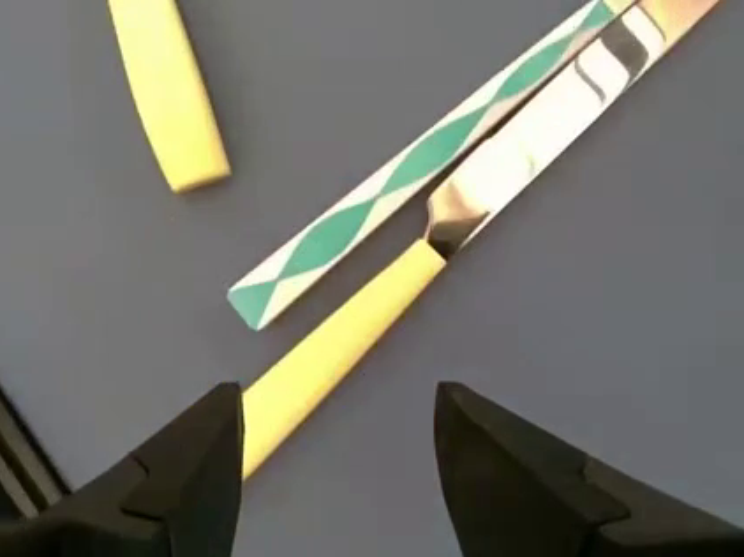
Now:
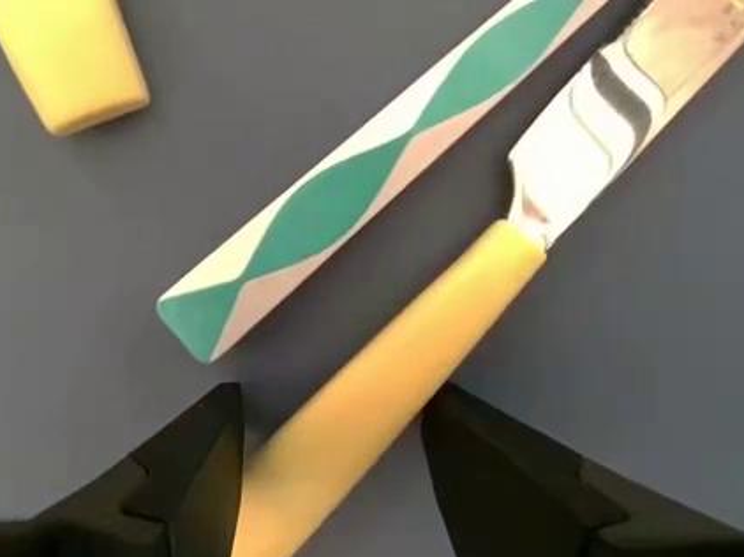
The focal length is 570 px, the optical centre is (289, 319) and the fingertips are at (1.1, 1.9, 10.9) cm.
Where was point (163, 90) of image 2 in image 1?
[237, 166]
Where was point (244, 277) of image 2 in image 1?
[279, 278]
